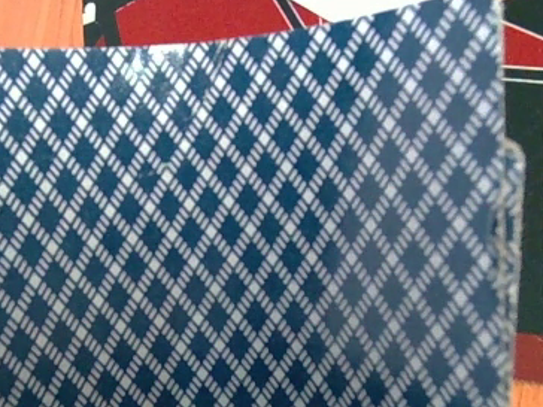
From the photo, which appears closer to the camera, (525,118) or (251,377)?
(251,377)

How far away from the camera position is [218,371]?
59mm

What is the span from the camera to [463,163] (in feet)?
0.18

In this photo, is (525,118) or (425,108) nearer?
(425,108)

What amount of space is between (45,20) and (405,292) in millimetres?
358

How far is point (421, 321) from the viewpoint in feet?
0.18

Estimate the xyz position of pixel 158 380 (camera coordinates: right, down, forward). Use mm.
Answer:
(-11, 18, 58)

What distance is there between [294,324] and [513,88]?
19.6cm

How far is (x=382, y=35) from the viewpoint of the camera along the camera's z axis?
0.181 ft

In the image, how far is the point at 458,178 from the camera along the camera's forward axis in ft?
0.18

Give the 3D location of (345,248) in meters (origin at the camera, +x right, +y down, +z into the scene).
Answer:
(0.007, 0.004, 0.057)

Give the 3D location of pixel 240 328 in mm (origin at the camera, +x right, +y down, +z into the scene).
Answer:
(-3, 13, 59)

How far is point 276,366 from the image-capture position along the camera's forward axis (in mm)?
58

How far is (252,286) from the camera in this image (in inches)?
2.31

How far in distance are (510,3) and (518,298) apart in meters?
0.11

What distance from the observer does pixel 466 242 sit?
5.5cm

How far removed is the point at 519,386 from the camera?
0.648 ft

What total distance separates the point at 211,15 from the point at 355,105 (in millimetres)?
257
